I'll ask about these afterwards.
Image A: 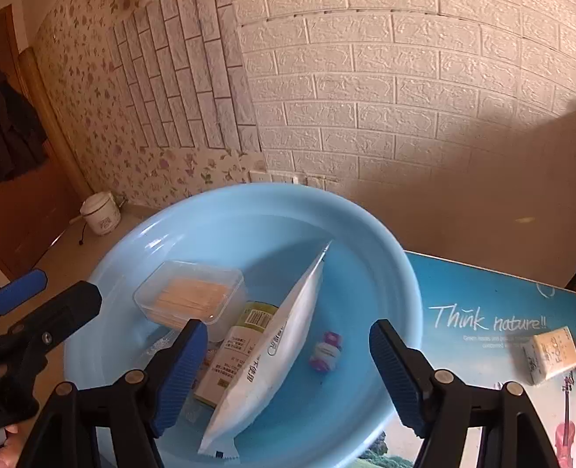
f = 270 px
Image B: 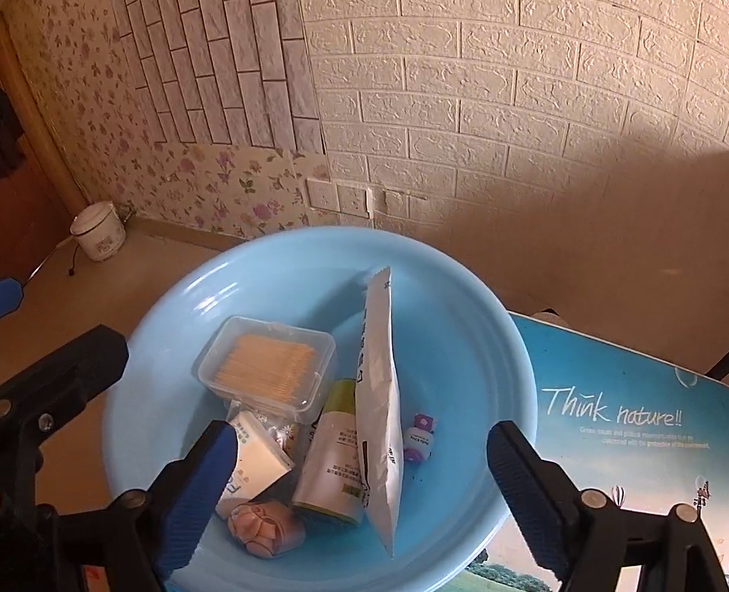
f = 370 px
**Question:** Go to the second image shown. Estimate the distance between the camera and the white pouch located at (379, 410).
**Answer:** 7.6 inches.

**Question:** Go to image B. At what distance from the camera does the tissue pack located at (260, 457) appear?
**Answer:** 7.8 inches.

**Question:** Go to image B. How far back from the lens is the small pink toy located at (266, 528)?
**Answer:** 6.8 inches.

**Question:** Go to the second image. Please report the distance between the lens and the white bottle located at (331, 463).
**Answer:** 7.6 inches.

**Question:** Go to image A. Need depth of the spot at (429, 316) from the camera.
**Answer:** 8.8 inches.

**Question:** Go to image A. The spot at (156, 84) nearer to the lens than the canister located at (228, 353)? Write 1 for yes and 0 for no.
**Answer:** 0

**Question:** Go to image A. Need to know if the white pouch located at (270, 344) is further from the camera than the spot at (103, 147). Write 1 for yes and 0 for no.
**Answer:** 0

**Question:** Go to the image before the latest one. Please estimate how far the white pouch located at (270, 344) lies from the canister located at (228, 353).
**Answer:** 1.6 inches.

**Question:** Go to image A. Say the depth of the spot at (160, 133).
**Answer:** 37.3 inches.

